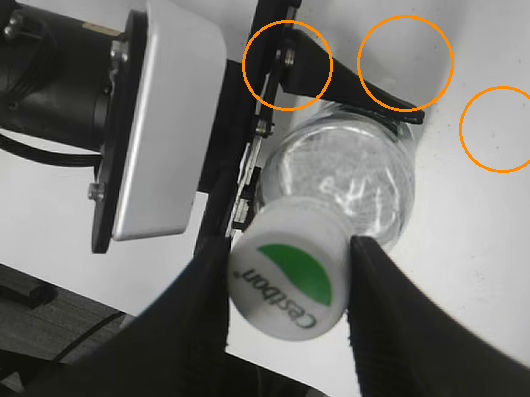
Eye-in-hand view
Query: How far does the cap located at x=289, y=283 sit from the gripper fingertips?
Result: 1.6cm
